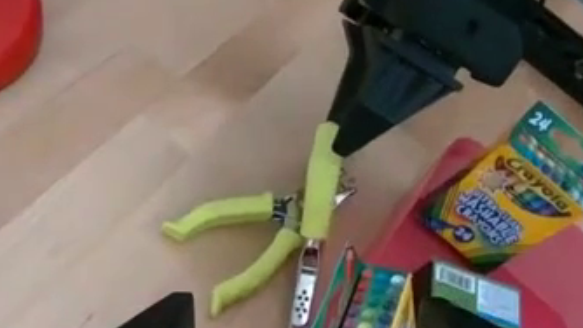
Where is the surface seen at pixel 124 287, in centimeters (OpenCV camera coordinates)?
(-10.1, 7.4, 32.9)

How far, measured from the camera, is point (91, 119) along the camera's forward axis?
381mm

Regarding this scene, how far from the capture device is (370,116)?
13.01 inches

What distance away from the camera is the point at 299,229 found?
0.371 metres

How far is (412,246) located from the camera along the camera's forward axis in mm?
431

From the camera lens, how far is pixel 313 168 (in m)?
0.370

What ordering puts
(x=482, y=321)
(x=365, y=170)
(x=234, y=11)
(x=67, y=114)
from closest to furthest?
(x=482, y=321) → (x=67, y=114) → (x=365, y=170) → (x=234, y=11)

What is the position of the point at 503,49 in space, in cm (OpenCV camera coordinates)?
(9.7, -5.2, 27.5)

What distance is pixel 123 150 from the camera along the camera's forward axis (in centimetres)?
37.8

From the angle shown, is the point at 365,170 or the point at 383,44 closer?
the point at 383,44

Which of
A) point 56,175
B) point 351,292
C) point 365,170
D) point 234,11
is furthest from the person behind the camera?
point 234,11

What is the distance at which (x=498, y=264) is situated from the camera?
431 mm

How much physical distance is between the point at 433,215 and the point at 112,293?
0.801 ft

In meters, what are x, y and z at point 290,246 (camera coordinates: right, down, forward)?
(-0.001, 0.054, 0.366)

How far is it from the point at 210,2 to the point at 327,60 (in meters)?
0.111

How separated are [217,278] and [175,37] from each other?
0.201 metres

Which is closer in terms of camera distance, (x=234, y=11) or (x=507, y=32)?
(x=507, y=32)

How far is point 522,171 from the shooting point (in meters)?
0.380

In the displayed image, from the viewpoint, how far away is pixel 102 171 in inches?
14.30

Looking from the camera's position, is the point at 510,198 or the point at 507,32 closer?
the point at 507,32

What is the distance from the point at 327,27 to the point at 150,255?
0.284m

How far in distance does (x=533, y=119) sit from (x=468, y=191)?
0.063 m

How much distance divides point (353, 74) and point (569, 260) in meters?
0.220
